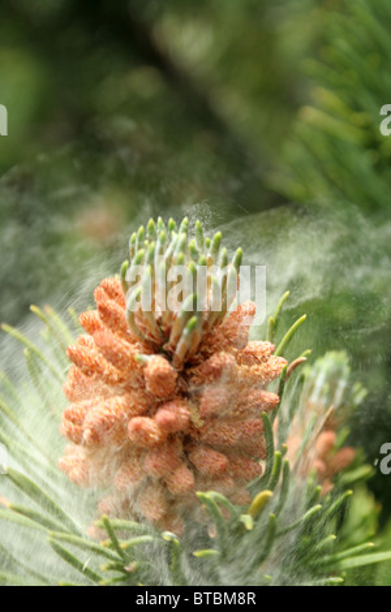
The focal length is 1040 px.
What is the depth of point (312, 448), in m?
0.20
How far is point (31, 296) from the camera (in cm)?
23.0
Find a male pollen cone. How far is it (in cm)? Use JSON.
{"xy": [167, 391], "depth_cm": 17.9}
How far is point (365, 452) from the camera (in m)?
0.22
